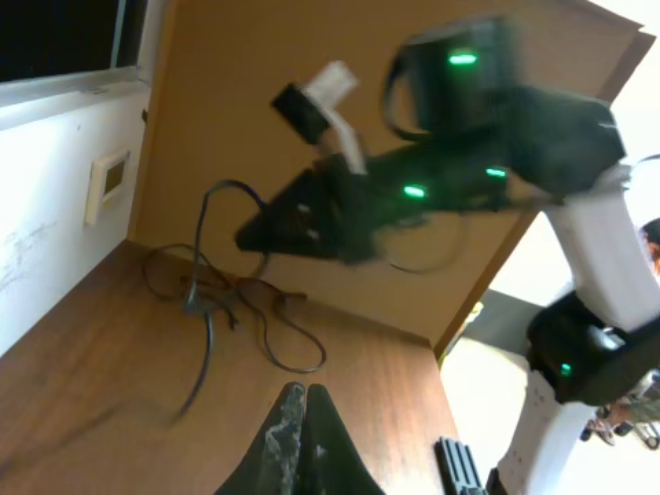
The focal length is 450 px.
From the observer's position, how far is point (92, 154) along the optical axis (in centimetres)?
73.2

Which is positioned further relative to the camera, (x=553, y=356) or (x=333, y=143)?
(x=553, y=356)

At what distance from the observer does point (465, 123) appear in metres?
0.30

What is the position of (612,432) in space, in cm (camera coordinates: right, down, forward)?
(171.0, 112.1, 274.1)

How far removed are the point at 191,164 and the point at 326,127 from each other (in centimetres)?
74.5

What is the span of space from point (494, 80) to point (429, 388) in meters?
0.81

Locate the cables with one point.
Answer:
[206,261]

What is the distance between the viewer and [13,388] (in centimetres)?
61.4

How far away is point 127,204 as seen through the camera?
98.7cm

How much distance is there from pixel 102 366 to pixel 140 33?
641 millimetres

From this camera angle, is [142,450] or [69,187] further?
[69,187]

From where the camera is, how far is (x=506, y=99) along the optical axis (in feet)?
1.00

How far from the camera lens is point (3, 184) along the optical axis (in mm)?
516

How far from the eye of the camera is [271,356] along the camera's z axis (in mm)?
879

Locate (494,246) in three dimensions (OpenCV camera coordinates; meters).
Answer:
(0.375, -0.001, 1.035)

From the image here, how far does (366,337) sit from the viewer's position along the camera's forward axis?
42.08 inches

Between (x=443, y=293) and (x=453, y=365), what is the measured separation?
1.87 metres

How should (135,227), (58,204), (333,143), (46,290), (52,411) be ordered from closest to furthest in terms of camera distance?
(333,143), (52,411), (58,204), (46,290), (135,227)
